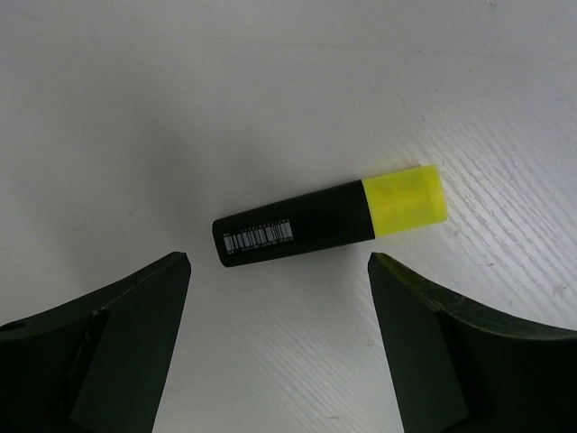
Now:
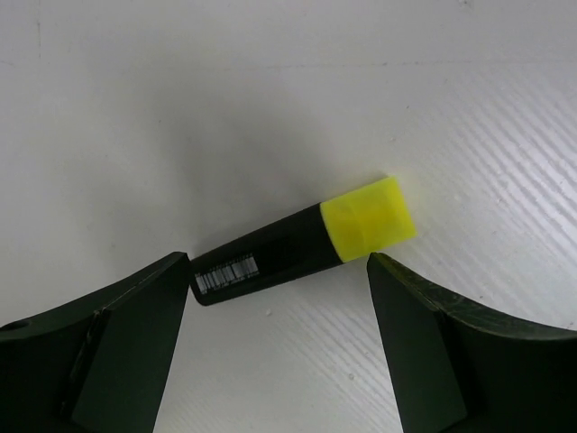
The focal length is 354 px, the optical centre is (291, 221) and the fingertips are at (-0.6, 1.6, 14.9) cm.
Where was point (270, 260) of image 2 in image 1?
[306, 228]
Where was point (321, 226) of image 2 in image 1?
[363, 202]
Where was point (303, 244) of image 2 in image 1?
[342, 215]
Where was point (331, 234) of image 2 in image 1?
[371, 211]
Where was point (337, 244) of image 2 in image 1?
[375, 221]
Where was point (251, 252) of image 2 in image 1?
[288, 217]
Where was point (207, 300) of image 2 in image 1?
[232, 262]
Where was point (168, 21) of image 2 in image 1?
out of view
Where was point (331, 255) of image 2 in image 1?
[368, 229]
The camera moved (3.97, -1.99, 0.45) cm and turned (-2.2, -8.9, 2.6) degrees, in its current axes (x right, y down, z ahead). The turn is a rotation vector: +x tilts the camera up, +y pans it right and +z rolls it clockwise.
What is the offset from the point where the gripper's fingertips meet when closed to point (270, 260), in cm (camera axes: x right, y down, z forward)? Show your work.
Same point in image 1: (306, 228)
Lens distortion: small
Corrected for the turn = (306, 228) rotated by (2.2, 8.9, -2.6) degrees = (362, 212)
Parallax in x = 362 - 270 = 92 px
Pixels from centre = 362 - 291 = 71 px
Depth = (focal length × move right - pixels from centre × move ahead) / parallax = (354 × 3.97 - 71 × 0.45) / 92 = (1405.38 - 31.95) / 92 = 1373.43 / 92 = 14.9 cm
Right of the camera = (x - centre x) × depth / focal length = (270 - 291) × 14.9 / 354 = -0.9 cm
Down from the camera = (y - centre y) × depth / focal length = (260 - 221) × 14.9 / 354 = 1.6 cm
Offset = (right, down, depth) - fingertips = (-0.9, 1.6, 14.9) - (-0.6, 1.6, 14.9) = (-0.3, 0.0, 0.0) cm
Would the fingertips close on that exact spot? yes
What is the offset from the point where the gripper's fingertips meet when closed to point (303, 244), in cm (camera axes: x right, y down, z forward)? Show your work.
Same point in image 1: (342, 215)
Lens distortion: small
Corrected for the turn = (342, 215) rotated by (2.2, 8.9, -2.6) degrees = (399, 197)
Parallax in x = 399 - 303 = 96 px
Pixels from centre = 399 - 291 = 108 px
Depth = (focal length × move right - pixels from centre × move ahead) / parallax = (354 × 3.97 - 108 × 0.45) / 96 = (1405.38 - 48.6) / 96 = 1356.78 / 96 = 14.1 cm
Right of the camera = (x - centre x) × depth / focal length = (303 - 291) × 14.1 / 354 = 0.5 cm
Down from the camera = (y - centre y) × depth / focal length = (244 - 221) × 14.1 / 354 = 0.9 cm
Offset = (right, down, depth) - fingertips = (0.5, 0.9, 14.1) - (-0.6, 1.6, 14.9) = (1.1, -0.7, -0.8) cm
Would the fingertips close on that exact spot? maybe
